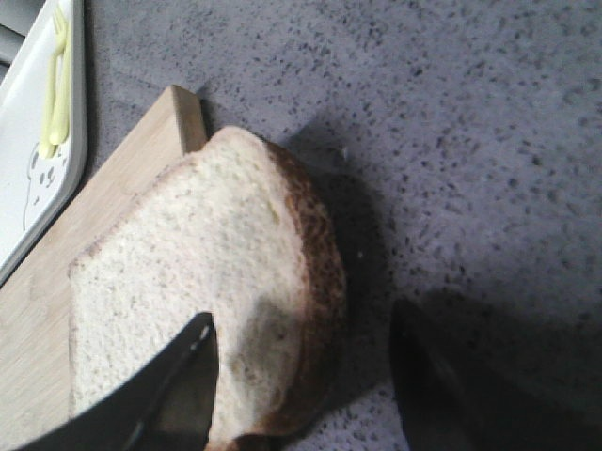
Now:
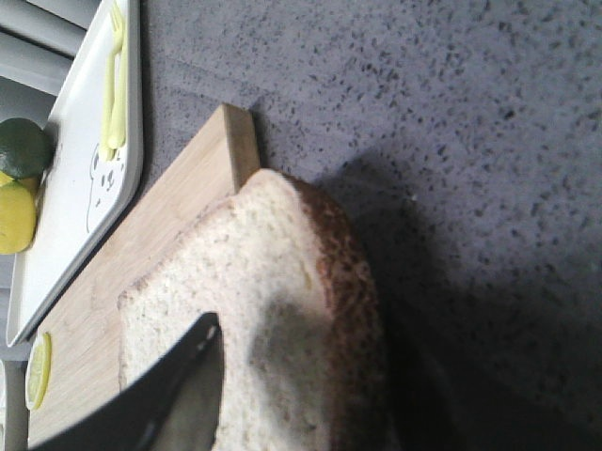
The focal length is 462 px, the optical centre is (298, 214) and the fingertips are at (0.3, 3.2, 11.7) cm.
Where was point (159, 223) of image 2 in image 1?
[106, 202]
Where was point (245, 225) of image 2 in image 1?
[208, 178]
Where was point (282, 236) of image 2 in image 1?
[248, 182]
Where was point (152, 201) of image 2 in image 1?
[98, 184]
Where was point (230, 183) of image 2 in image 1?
[180, 153]
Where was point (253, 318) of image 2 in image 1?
[219, 257]
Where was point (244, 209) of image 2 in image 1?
[207, 163]
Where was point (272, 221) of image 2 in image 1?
[237, 171]
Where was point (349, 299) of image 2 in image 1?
[313, 229]
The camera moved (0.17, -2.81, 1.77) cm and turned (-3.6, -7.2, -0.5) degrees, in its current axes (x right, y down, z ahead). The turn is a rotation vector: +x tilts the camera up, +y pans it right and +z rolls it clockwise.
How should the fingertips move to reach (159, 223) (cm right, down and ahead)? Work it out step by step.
Same point in image 1: (106, 202)
Lens distortion: small
Corrected for the turn = (106, 202) rotated by (3.6, 7.2, 0.5) degrees = (171, 173)
Disparity in y = 173 - 223 = -50 px
Pixels from centre = 173 - 214 = -41 px
Depth = (focal length * move down - pixels from centre * move ahead) / disparity = (462 * (-2.81) - (-41) * 1.77) / (-50) = (-1298.22 - (-72.57)) / (-50) = -1225.65 / (-50) = 24.5 cm
Right of the camera = (x - centre x) * depth / focal length = (159 - 298) * 24.5 / 462 = -7.4 cm
Down from the camera = (y - centre y) * depth / focal length = (223 - 214) * 24.5 / 462 = 0.5 cm
Offset = (right, down, depth) - fingertips = (-7.4, 0.5, 24.5) - (0.3, 3.2, 11.7) = (-7.7, -2.7, 12.8) cm
Would the fingertips close on that exact spot? no
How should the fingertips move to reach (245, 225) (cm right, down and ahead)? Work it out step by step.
Same point in image 1: (208, 178)
Lens distortion: small
Corrected for the turn = (208, 178) rotated by (3.6, 7.2, 0.5) degrees = (267, 149)
Disparity in y = 149 - 225 = -76 px
Pixels from centre = 149 - 214 = -65 px
Depth = (focal length * move down - pixels from centre * move ahead) / disparity = (462 * (-2.81) - (-65) * 1.77) / (-76) = (-1298.22 - (-115.05)) / (-76) = -1183.17 / (-76) = 15.6 cm
Right of the camera = (x - centre x) * depth / focal length = (245 - 298) * 15.6 / 462 = -1.8 cm
Down from the camera = (y - centre y) * depth / focal length = (225 - 214) * 15.6 / 462 = 0.4 cm
Offset = (right, down, depth) - fingertips = (-1.8, 0.4, 15.6) - (0.3, 3.2, 11.7) = (-2.1, -2.8, 3.9) cm
Would the fingertips close on that exact spot? no
